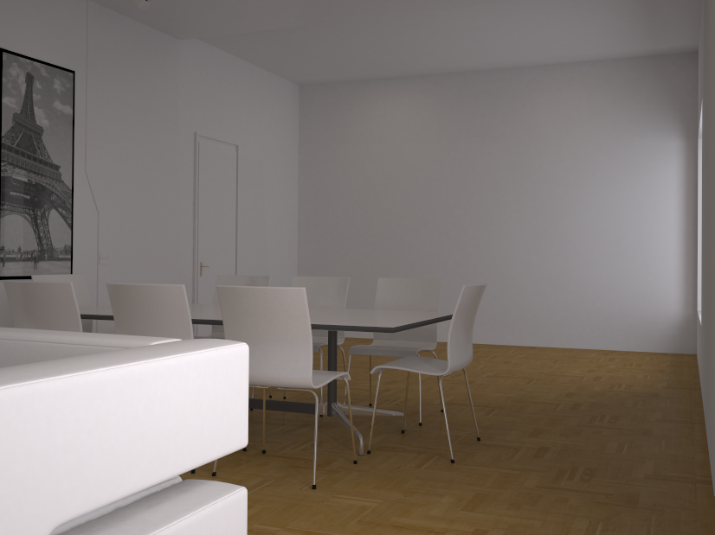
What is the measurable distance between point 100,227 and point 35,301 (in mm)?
2938

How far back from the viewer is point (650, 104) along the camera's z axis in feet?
29.2

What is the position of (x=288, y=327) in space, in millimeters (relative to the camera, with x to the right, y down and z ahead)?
(-319, 277, 3592)

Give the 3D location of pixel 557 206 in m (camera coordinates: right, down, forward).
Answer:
(2.46, -0.75, 9.34)

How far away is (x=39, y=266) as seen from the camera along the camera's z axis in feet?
20.7

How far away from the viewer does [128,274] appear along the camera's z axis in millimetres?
7330

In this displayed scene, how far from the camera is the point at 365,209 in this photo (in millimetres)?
10361

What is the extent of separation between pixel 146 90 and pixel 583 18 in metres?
4.39

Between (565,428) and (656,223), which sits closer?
(565,428)

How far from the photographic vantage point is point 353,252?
10.4 meters

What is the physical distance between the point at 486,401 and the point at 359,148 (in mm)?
5419

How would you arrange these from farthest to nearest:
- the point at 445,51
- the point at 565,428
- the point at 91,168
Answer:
1. the point at 445,51
2. the point at 91,168
3. the point at 565,428

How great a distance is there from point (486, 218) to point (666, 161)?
7.32 feet

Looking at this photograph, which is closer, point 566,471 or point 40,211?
point 566,471

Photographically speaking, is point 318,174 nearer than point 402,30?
No

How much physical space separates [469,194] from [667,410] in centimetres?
487

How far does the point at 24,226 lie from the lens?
6173 millimetres

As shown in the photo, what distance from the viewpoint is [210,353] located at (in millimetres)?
1740

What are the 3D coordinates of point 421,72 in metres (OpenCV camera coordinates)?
(0.84, -2.54, 9.87)

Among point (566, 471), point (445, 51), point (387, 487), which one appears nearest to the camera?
point (387, 487)

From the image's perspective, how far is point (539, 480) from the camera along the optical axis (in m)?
3.67

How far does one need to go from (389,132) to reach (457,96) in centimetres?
103

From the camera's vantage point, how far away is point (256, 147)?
9730 mm
